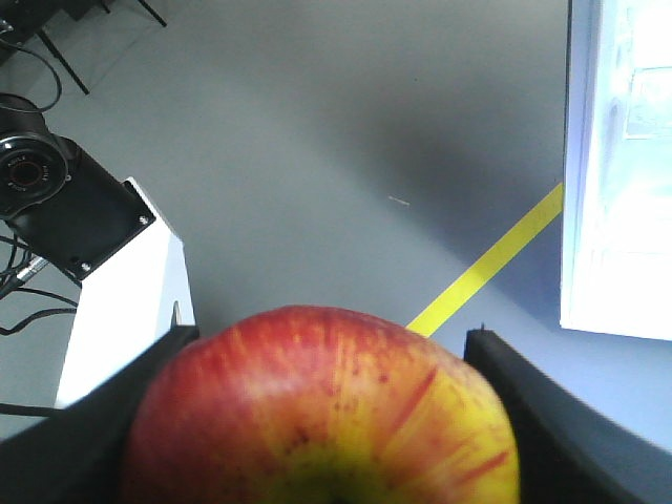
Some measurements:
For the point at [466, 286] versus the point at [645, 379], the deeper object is the point at [466, 286].
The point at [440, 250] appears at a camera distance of 1.29m.
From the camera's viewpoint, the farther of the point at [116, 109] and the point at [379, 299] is the point at [116, 109].
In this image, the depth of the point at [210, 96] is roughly 2.14m.
